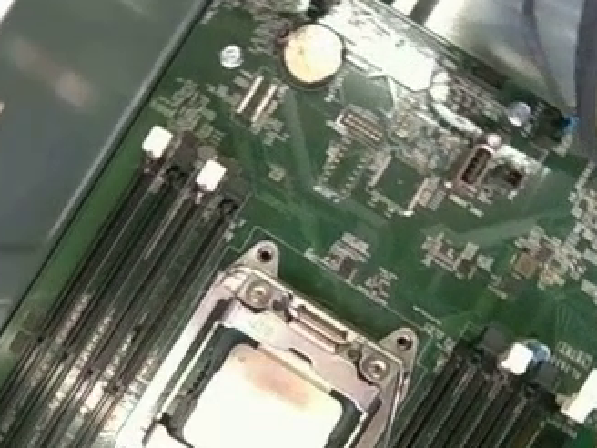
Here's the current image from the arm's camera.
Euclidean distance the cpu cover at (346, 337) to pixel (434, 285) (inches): 1.4
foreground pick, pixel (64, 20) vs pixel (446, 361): pixel (64, 20)
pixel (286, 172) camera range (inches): 9.9
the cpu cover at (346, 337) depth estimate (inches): 9.6
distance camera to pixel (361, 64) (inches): 10.0
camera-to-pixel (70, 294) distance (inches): 9.4
